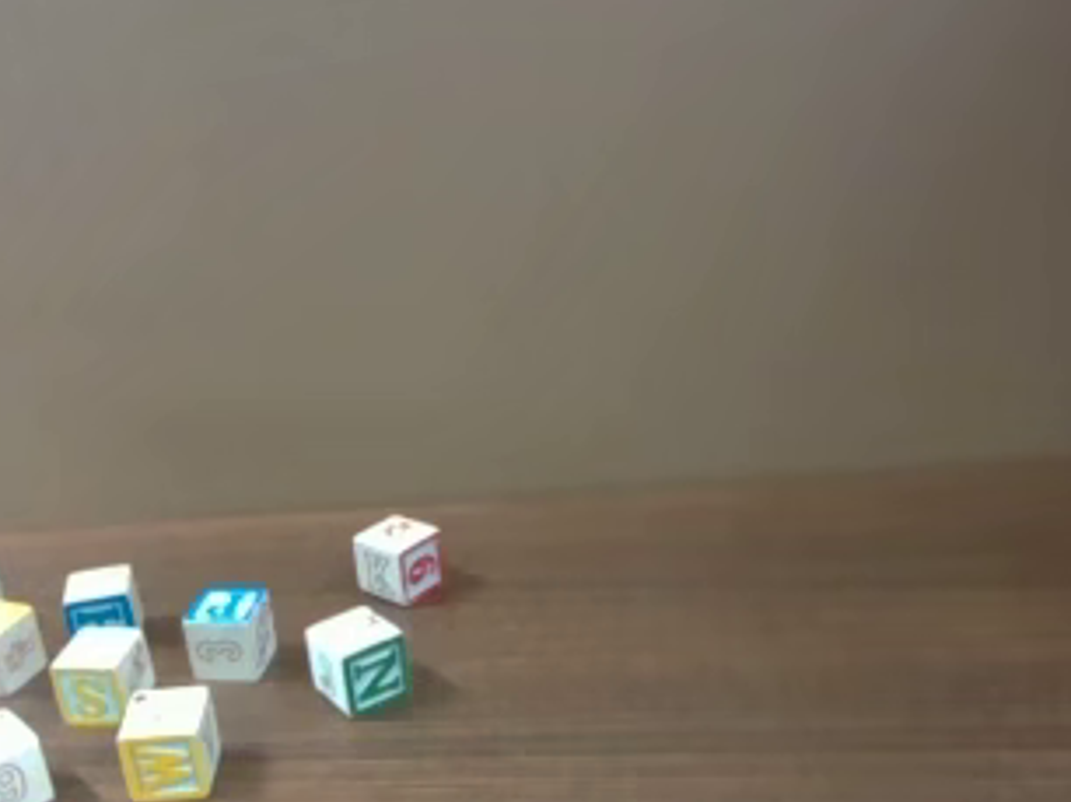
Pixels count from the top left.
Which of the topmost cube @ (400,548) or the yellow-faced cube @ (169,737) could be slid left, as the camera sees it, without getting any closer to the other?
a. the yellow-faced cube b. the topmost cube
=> a
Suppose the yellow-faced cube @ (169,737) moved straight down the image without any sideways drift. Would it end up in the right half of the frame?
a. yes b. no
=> b
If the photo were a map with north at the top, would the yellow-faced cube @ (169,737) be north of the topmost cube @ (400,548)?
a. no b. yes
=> a
